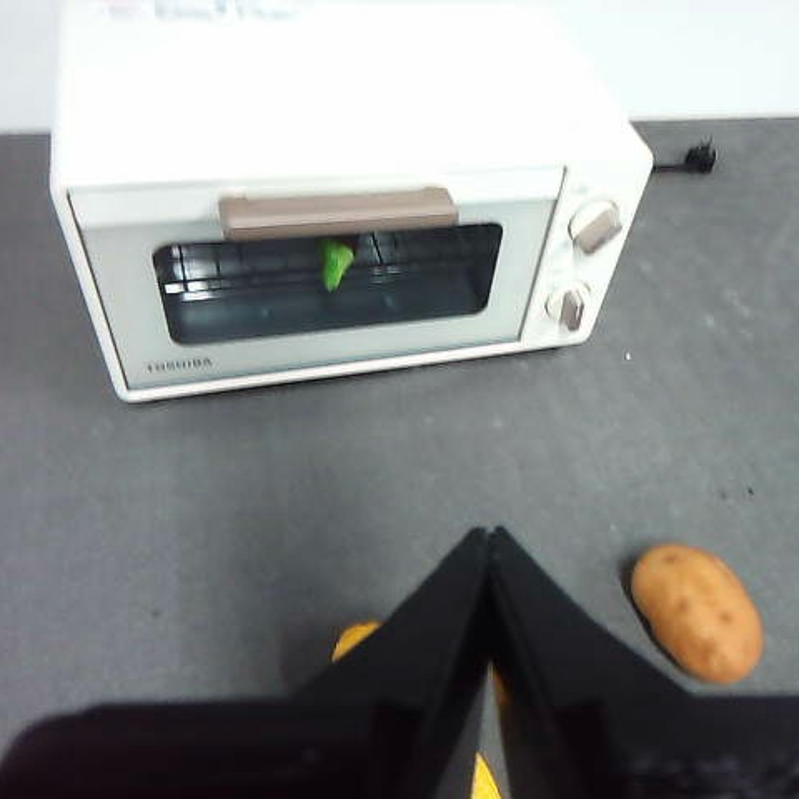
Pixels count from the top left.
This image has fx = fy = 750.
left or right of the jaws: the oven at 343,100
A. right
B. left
B
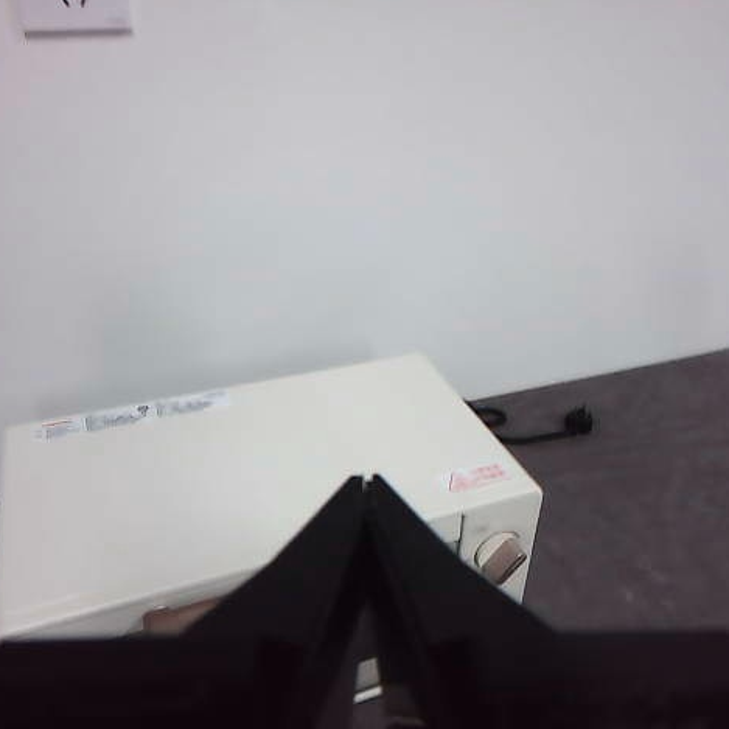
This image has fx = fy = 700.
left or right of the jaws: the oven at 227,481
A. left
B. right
A
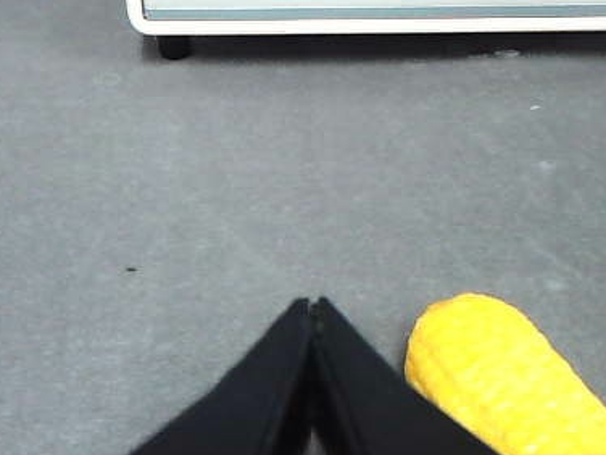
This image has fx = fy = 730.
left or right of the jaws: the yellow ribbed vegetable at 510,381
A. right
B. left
A
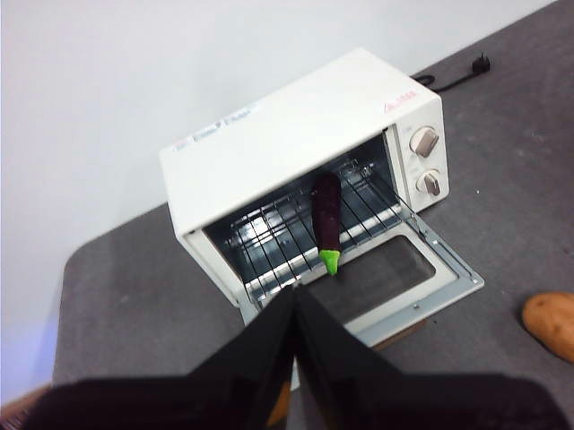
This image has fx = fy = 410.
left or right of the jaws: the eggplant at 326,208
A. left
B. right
B
